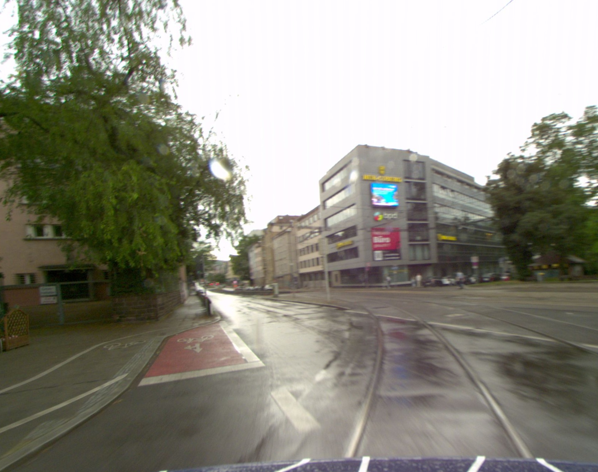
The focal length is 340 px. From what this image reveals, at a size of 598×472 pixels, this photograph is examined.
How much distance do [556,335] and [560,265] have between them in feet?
134

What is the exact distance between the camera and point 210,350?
946 centimetres

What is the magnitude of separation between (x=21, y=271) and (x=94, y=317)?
718 inches

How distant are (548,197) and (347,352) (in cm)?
3285

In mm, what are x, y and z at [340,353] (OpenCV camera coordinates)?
(978, 2711, 7571)

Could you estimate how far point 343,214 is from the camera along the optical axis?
53.7m

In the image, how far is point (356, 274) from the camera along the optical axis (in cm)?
5521

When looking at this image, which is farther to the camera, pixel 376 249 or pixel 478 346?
pixel 376 249

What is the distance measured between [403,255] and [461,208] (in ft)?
58.3

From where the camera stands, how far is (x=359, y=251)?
170 ft

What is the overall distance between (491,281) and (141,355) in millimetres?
39581

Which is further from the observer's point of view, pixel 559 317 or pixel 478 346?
pixel 559 317

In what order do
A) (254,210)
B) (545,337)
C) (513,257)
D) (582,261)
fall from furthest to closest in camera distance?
(582,261) → (513,257) → (254,210) → (545,337)

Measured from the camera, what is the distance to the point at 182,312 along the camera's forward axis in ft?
79.1

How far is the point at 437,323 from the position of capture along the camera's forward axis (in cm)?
1091

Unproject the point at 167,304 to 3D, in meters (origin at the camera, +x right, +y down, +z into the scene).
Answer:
(-7.70, 4.28, 22.28)

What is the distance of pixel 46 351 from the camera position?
11.5 metres

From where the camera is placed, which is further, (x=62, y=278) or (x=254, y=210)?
(x=62, y=278)

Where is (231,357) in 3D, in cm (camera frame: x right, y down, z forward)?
(-155, 292, 829)

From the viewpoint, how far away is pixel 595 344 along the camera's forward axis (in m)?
6.18

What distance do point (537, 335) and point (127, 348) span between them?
11.5 meters

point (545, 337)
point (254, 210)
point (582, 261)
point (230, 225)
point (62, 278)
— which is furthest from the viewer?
point (582, 261)

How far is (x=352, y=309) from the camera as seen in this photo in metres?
17.5
